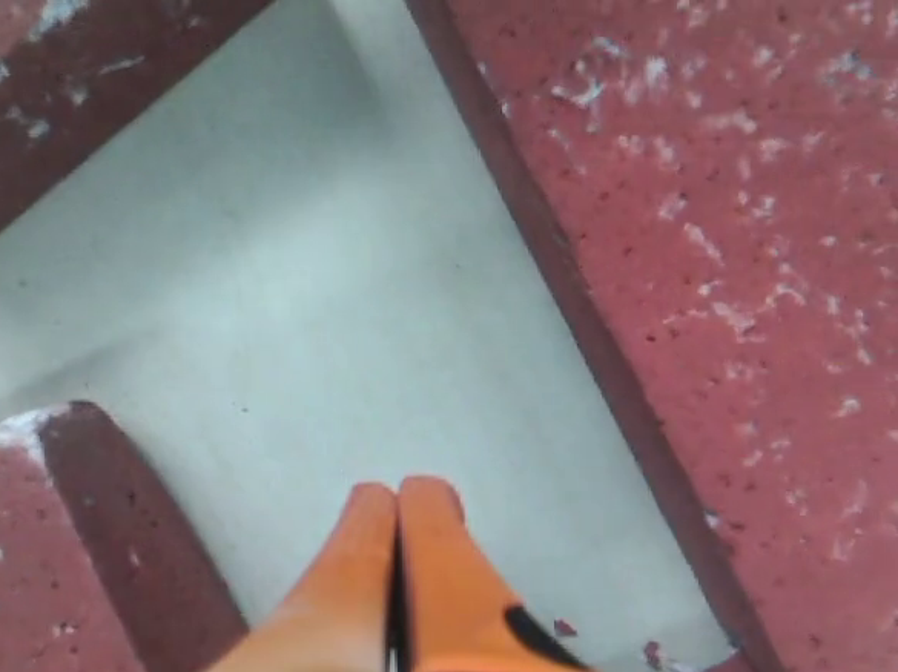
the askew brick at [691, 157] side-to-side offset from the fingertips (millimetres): 54 right
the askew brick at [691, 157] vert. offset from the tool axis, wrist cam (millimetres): 54 up
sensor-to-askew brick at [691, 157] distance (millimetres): 141
